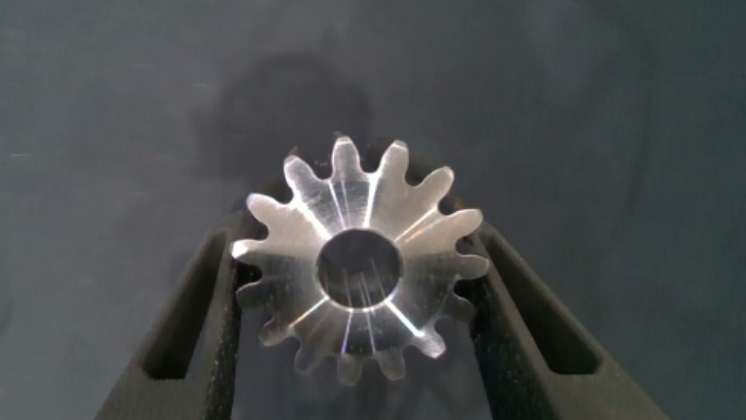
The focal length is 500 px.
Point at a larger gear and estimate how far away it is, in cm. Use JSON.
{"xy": [359, 307], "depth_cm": 9.9}
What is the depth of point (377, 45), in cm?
16.6
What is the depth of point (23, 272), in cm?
18.2
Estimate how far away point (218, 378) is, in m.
0.08
